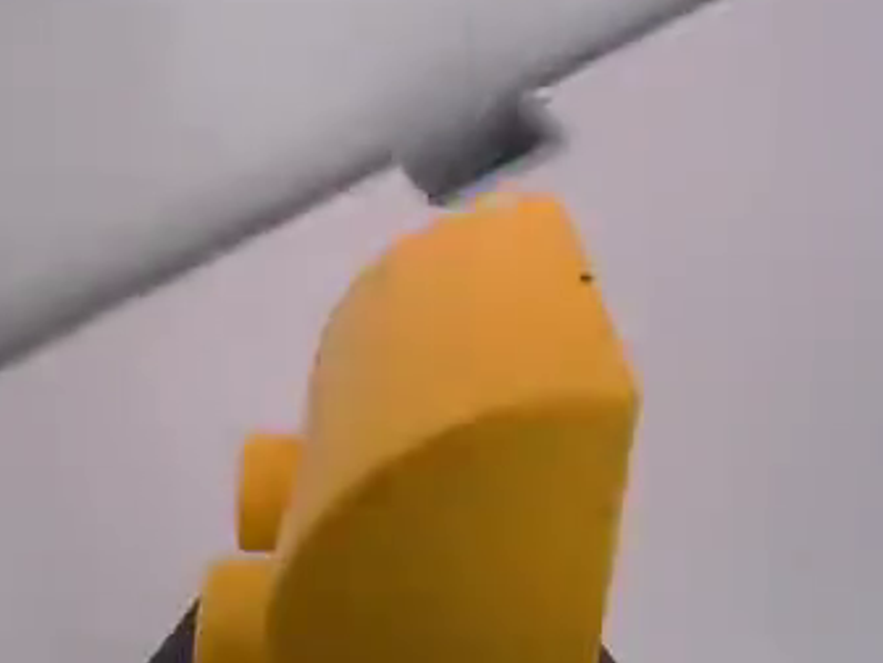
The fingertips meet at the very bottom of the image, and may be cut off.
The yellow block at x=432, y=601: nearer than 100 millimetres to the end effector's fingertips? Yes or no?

yes

